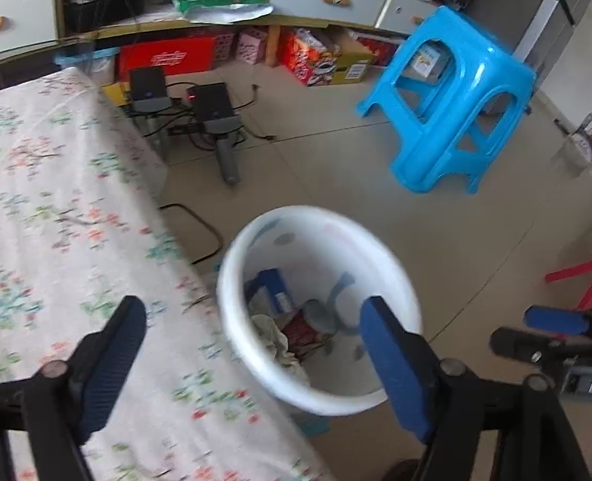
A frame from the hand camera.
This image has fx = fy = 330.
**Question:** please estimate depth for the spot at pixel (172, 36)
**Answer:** 29.3 in

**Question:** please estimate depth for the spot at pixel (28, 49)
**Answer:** 17.4 in

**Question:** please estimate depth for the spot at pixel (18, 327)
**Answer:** 6.2 in

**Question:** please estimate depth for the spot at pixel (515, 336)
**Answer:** 6.7 in

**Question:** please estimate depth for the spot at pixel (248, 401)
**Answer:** 7.6 in

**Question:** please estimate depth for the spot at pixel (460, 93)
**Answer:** 27.1 in

